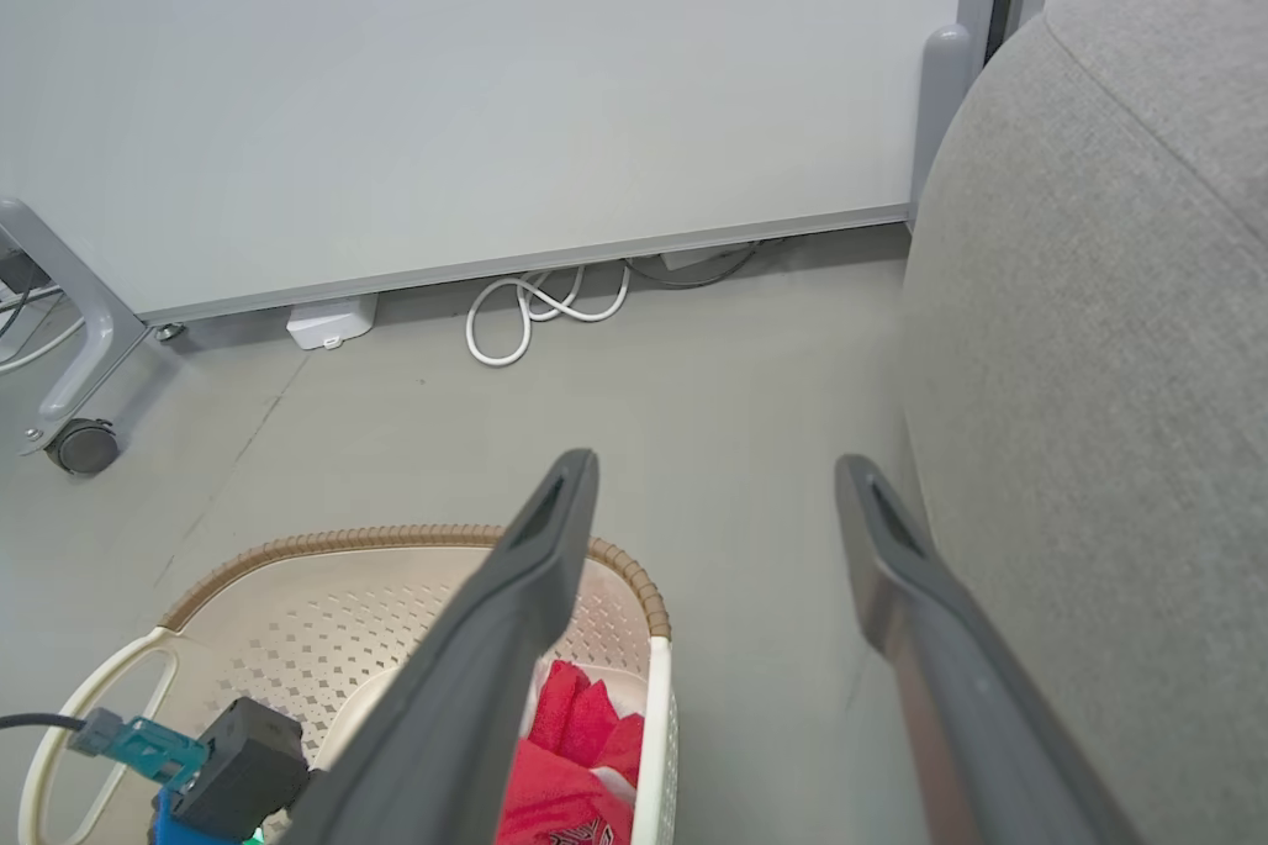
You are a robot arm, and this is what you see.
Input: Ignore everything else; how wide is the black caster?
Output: 65 mm
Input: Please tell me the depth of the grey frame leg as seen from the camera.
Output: 672 mm
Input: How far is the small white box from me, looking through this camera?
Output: 726 mm
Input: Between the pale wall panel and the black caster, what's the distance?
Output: 533 mm
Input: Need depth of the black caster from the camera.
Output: 627 mm
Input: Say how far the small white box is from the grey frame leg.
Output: 262 mm
